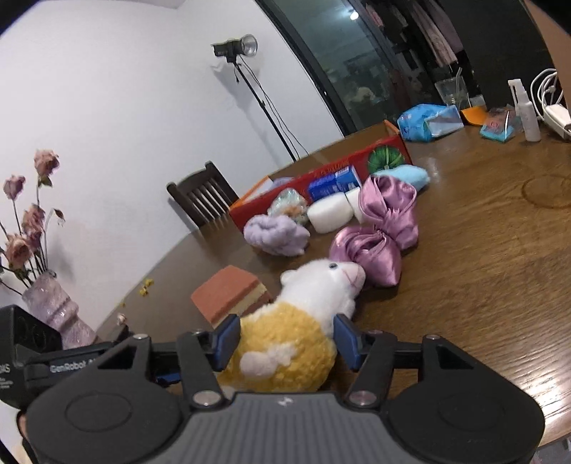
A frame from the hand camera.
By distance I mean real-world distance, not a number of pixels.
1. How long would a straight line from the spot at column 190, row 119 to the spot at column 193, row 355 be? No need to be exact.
roughly 158cm
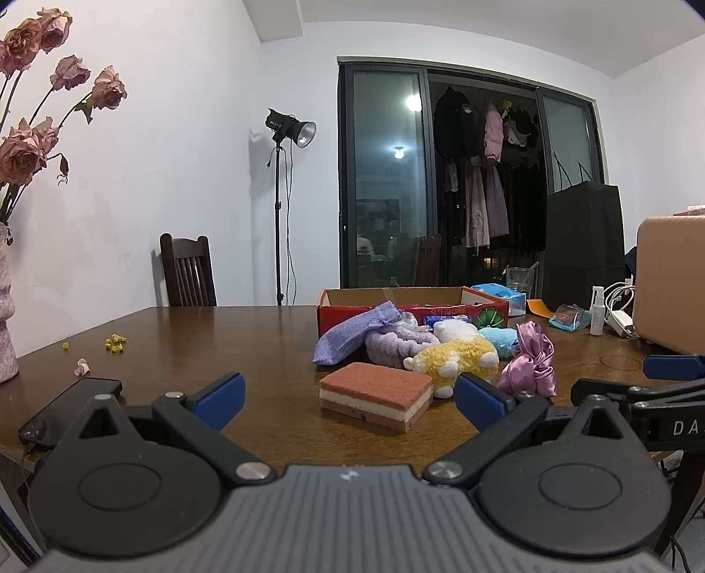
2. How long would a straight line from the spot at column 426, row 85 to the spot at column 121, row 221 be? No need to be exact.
roughly 222cm
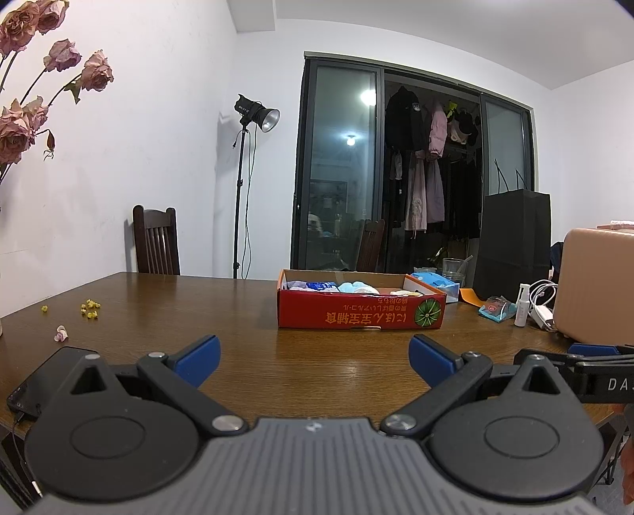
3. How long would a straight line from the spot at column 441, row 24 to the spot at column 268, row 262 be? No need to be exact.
roughly 249cm
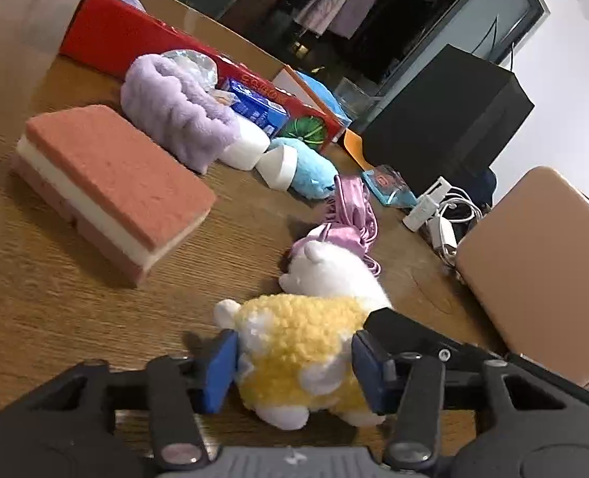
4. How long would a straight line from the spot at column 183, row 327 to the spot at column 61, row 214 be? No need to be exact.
roughly 8cm
